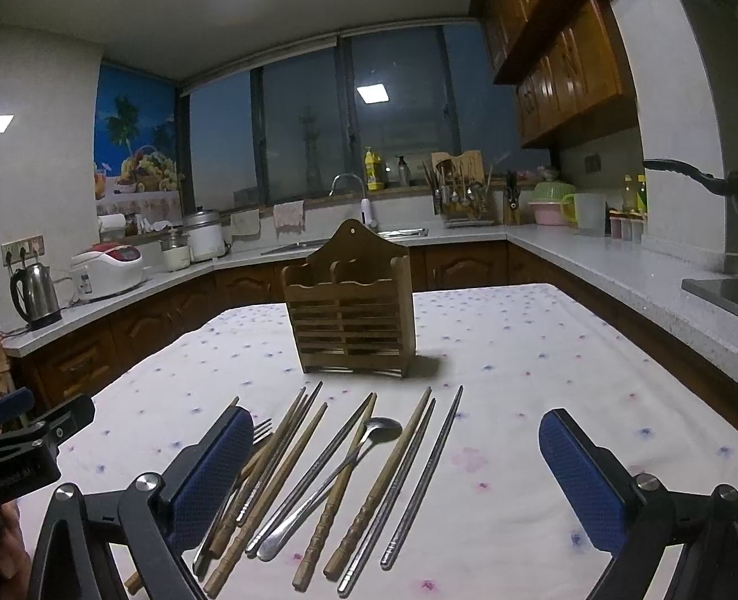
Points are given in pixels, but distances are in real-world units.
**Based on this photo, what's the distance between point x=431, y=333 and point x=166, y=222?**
2143mm

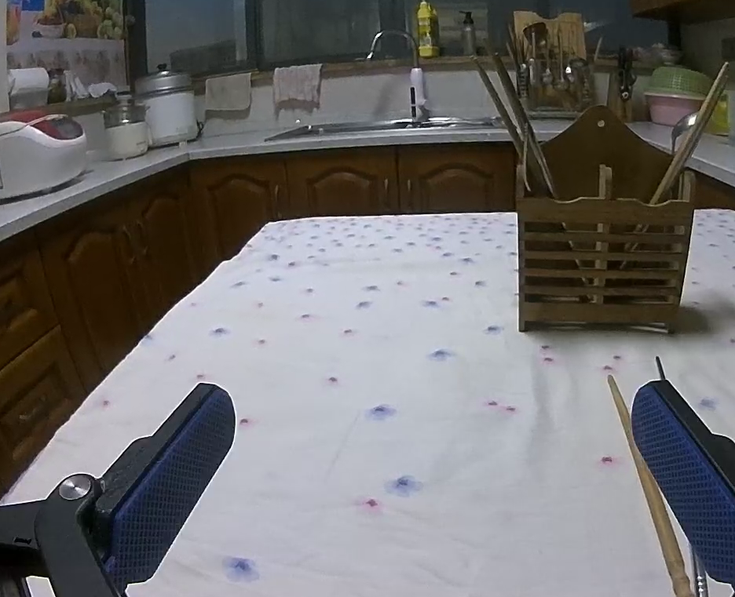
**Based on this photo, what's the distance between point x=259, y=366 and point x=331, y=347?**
63mm

